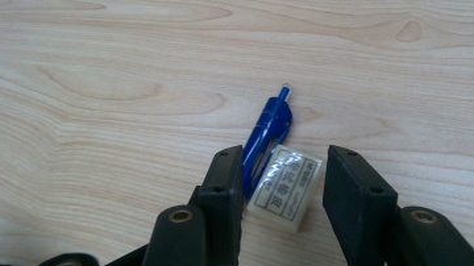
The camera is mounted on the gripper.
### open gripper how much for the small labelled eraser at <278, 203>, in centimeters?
2.1 cm or so.

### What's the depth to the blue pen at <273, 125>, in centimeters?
The blue pen at <273, 125> sits about 13.4 cm away.

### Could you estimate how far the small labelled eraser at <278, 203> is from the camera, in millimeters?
That's 117 mm.

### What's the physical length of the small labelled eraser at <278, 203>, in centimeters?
I'd guess 3.2 cm.

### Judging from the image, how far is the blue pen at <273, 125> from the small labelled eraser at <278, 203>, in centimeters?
About 3.8 cm, straight-line.

